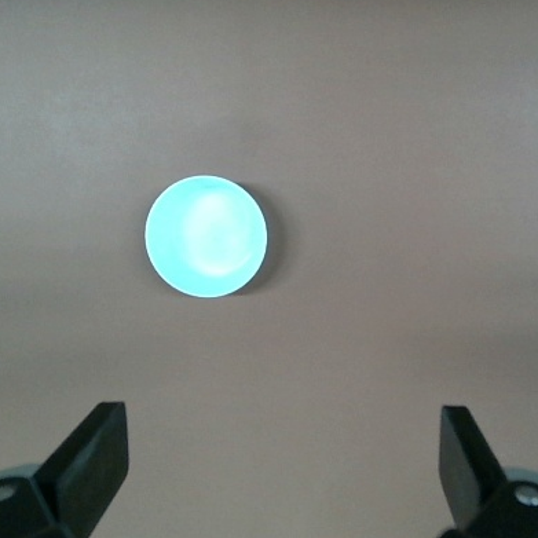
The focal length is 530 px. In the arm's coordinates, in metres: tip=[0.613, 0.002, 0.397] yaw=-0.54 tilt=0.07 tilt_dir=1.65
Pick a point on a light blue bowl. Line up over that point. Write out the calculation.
Light blue bowl: at (205, 224)
Going straight down, the gripper lands at: (325, 257)
Error right in the image ≈ -0.123 m
Error up in the image ≈ 0.037 m
Image right, in the arm's axes = (cos(yaw), sin(yaw)) = (cos(-0.54), sin(-0.54)) = (0.858, -0.514)
Image up, in the arm's axes = (-sin(yaw), cos(yaw)) = (0.514, 0.858)
Move = error right × image right + error up × image up = -0.123 × (0.858, -0.514) + 0.037 × (0.514, 0.858) = (-0.087, 0.095) m
Target = tip + move = (0.613, 0.002) + (-0.087, 0.095) = (0.526, 0.097) m
Distance to move = √((-0.087)² + 0.095²) = 0.129 m
Lined up before the move (within 0.02 m)? 0.129 ≥ 0.02, so no
